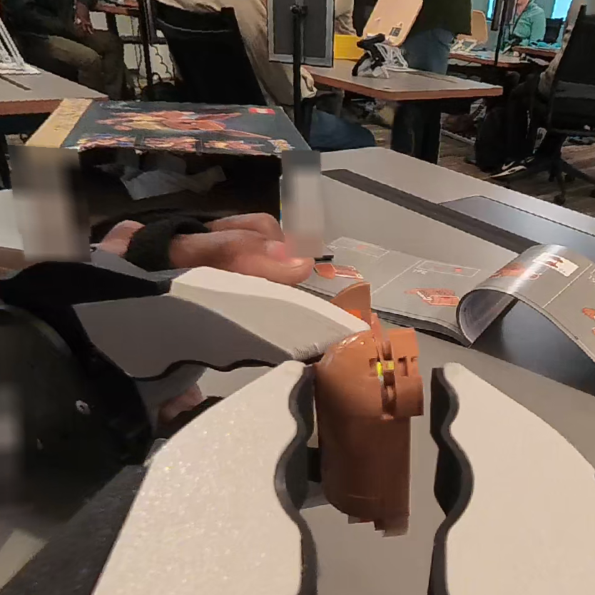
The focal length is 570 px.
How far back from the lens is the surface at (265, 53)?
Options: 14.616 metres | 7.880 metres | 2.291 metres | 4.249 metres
2.291 metres
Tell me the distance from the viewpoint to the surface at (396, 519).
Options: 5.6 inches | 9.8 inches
5.6 inches
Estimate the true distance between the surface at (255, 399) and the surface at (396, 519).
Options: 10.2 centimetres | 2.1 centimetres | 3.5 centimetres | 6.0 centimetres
6.0 centimetres
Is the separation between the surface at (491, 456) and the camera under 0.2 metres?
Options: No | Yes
Yes
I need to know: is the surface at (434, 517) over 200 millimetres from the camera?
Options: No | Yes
Yes
